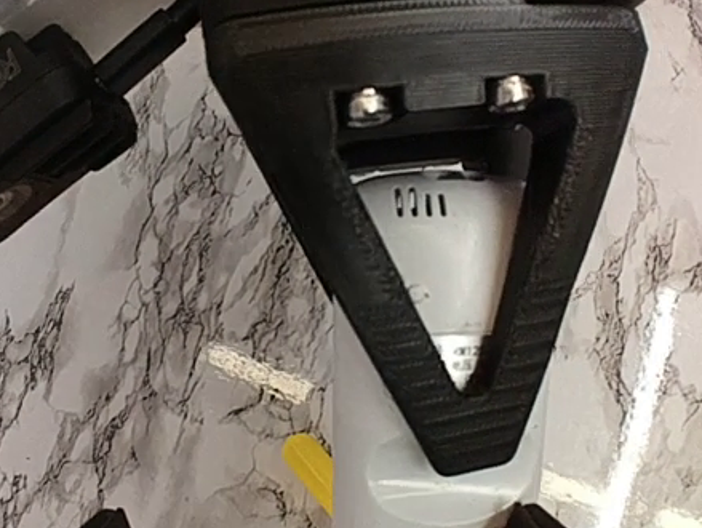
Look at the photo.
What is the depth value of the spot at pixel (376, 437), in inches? Close to 3.7 in.
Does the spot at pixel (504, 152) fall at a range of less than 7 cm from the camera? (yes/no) No
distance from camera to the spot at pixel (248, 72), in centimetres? Maybe 6.6 cm.
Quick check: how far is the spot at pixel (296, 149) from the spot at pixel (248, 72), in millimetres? roughly 12 mm
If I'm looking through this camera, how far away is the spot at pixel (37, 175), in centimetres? It's 9.1 cm away.
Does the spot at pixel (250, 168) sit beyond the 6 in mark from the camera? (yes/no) Yes
